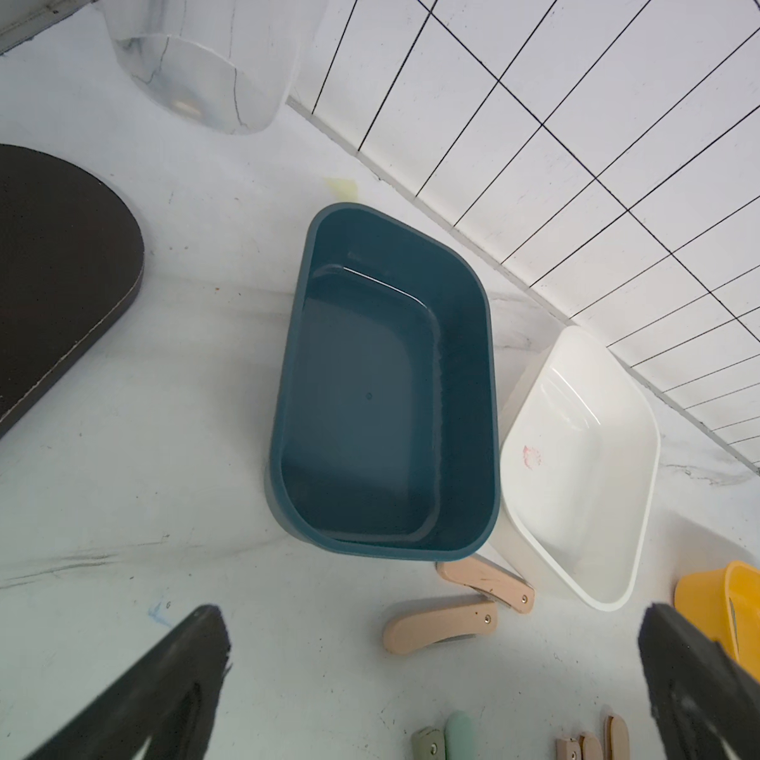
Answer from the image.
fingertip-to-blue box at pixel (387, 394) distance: 272 mm
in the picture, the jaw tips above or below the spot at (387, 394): below
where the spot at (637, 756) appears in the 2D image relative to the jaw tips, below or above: below
